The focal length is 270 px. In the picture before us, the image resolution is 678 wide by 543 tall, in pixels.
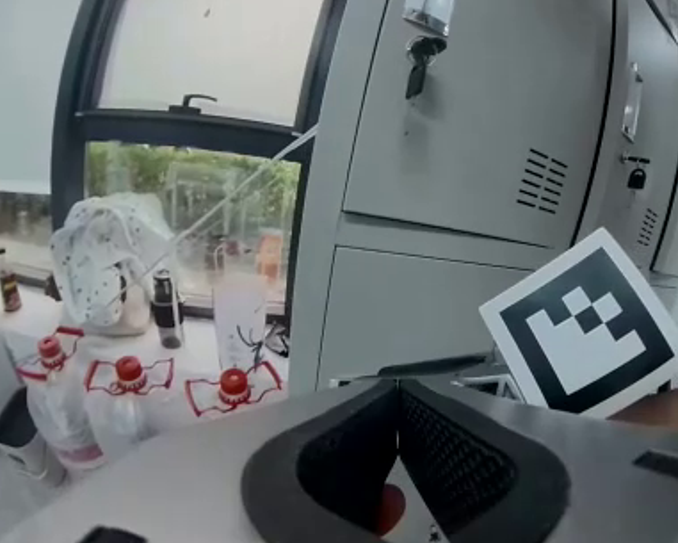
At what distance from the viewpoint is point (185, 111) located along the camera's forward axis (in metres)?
0.77

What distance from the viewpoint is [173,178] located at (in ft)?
2.96

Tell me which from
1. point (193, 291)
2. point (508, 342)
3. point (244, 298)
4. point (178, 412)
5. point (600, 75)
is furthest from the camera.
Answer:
point (193, 291)

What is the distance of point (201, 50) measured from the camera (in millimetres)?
700

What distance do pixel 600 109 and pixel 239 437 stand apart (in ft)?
1.42

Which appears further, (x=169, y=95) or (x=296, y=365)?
(x=169, y=95)

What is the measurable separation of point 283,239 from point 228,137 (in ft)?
1.36

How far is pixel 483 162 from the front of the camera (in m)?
0.21

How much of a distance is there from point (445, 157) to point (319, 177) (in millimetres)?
109

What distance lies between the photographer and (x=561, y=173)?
222 millimetres

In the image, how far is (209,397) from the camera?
58.5 centimetres

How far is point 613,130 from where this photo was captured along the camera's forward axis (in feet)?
0.63

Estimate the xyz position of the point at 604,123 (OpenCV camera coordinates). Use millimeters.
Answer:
(318, -181, 199)

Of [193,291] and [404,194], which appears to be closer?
[404,194]

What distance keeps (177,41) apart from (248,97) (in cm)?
33.5

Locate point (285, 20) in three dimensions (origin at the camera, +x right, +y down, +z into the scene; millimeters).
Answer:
(-216, -809, 680)

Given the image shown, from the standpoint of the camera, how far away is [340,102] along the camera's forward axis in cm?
18.5

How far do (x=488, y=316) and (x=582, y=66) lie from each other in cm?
33.1

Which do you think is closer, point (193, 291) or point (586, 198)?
point (586, 198)

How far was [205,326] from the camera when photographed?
3.153 feet

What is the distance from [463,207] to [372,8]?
189mm

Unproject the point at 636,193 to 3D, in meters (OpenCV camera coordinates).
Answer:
(0.413, -0.105, 0.226)

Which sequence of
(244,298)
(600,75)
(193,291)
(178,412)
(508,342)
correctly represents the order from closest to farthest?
(508,342) → (600,75) → (178,412) → (244,298) → (193,291)
